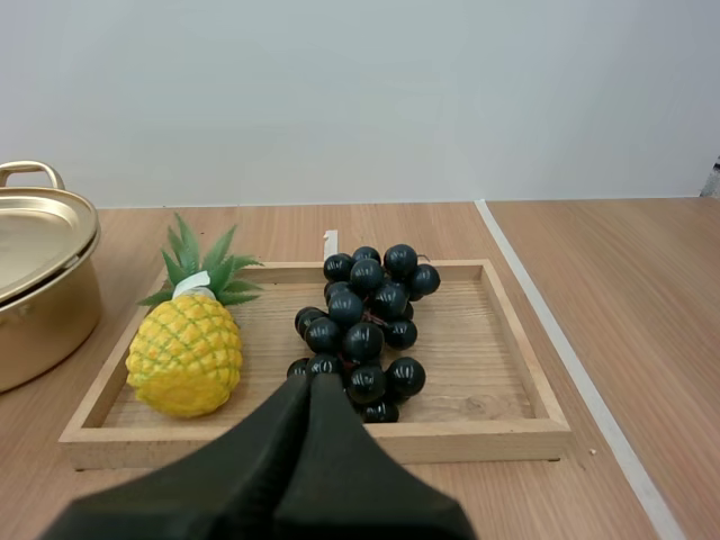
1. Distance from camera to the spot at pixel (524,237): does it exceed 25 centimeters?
Yes.
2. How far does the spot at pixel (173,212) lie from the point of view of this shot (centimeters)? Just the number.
47.1
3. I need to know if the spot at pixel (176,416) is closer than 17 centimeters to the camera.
No.
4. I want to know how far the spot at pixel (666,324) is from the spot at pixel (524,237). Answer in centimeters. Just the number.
14.3
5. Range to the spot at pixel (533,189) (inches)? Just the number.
19.1
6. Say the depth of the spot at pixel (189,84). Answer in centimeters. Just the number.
40.5
